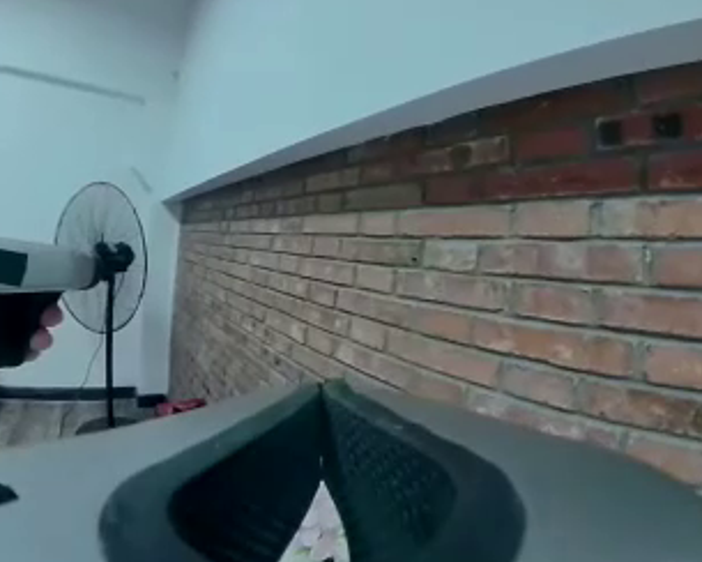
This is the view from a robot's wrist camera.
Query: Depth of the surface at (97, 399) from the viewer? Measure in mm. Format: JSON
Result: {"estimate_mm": 1898}
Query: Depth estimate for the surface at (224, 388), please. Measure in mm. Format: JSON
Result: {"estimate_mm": 1348}
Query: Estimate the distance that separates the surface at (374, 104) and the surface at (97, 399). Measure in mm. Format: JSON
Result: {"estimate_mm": 2387}
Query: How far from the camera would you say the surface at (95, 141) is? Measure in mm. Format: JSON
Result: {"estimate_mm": 1741}
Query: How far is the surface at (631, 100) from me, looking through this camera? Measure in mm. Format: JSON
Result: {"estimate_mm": 348}
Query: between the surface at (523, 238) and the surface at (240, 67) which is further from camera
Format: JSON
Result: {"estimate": "surface at (240, 67)"}
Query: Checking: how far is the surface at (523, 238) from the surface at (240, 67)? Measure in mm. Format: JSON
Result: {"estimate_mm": 1093}
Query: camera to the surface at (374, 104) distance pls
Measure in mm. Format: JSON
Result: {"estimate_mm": 529}
